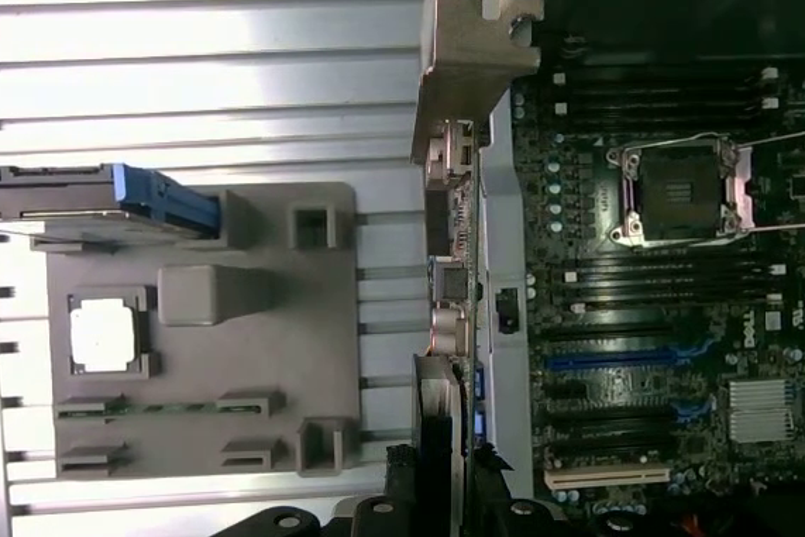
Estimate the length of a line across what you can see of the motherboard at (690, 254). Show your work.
True size ≈ 30.6 cm
Endpoints: (690, 66), (690, 496)
Size in pixels = 496 - 66 = 430 px
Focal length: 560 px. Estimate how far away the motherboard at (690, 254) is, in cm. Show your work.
Distance from the camera = focal length × true size / size in pixels = 560 × 30.6 / 430 = 39.9 cm
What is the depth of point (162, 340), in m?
0.394
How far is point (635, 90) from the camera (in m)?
0.388
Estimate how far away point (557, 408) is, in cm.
39.5
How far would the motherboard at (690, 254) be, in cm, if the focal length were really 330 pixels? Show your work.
Distance from the camera = focal length × true size / size in pixels = 330 × 30.6 / 430 = 23.5 cm
